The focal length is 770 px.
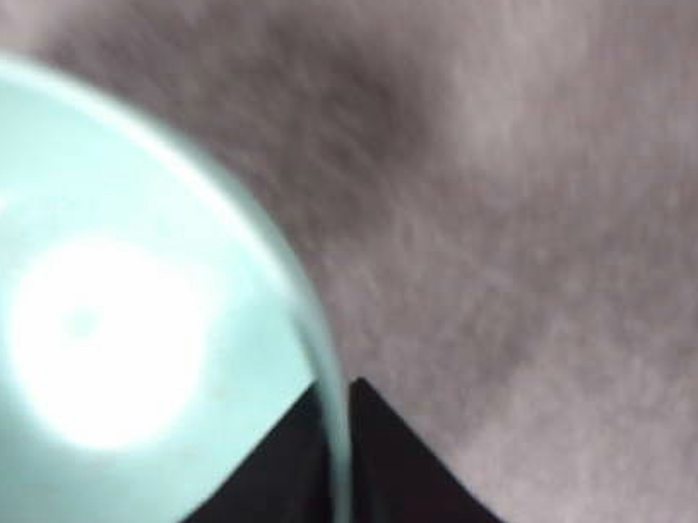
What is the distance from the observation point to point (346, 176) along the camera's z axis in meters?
0.151

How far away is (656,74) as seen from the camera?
0.139 metres

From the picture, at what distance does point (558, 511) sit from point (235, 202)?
0.292 feet

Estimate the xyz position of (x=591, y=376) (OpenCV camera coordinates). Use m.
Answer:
(0.046, 0.022, 0.151)

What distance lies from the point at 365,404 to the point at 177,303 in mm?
51

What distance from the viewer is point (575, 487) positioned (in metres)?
0.155

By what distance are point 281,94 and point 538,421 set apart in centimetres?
8.1

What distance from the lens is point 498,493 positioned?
0.517 feet

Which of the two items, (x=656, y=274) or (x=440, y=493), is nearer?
(x=440, y=493)

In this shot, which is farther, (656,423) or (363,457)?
(656,423)

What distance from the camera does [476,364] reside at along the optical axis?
0.154 meters

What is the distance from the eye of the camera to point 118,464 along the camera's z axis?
0.508 ft

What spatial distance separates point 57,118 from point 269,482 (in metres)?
0.073

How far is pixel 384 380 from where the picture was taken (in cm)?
15.7

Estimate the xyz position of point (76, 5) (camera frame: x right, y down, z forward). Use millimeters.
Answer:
(-55, -52, 153)

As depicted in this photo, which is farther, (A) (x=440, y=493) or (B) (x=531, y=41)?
(B) (x=531, y=41)

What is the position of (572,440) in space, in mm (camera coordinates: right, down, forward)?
(43, 35, 153)

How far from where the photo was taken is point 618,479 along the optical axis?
0.153 meters

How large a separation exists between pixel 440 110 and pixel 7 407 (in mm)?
104

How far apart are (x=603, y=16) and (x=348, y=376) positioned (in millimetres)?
84

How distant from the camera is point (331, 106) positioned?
0.488 feet
